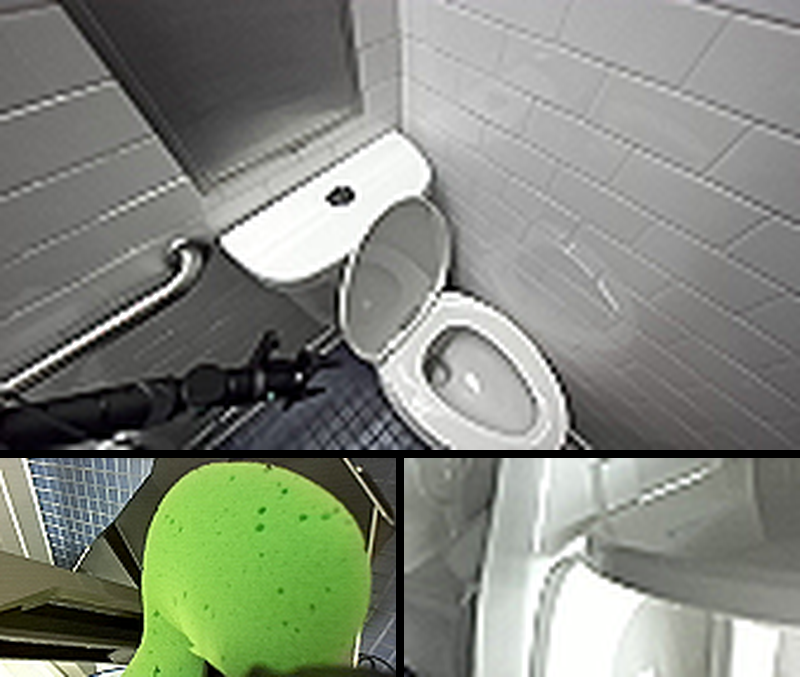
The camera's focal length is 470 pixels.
> Which is farther away in this picture, the spot at pixel (599, 496) or the spot at pixel (406, 601)? Answer in a sentence.
For the spot at pixel (599, 496) versus the spot at pixel (406, 601), the deeper object is the spot at pixel (406, 601).
> Please determine how far apart the spot at pixel (599, 496) and the spot at pixel (578, 486) are. Answer in a sentence.
As the crow flies, the spot at pixel (599, 496) to the spot at pixel (578, 486) is 1.9 centimeters.
> Please report how much more distance separates the camera from the spot at pixel (406, 663) than from the spot at pixel (672, 481). Answer in a sentence.
The range offset of the spot at pixel (406, 663) beyond the spot at pixel (672, 481) is 31.1 centimeters.
> Let me check the distance from the spot at pixel (672, 481) to the spot at pixel (516, 575). Answer in a sentence.
The spot at pixel (516, 575) lies at a distance from the spot at pixel (672, 481) of about 15.9 centimeters.
> Report the depth value at the spot at pixel (552, 643). Answer in a sentence.
The spot at pixel (552, 643) is at a depth of 32.7 centimeters.
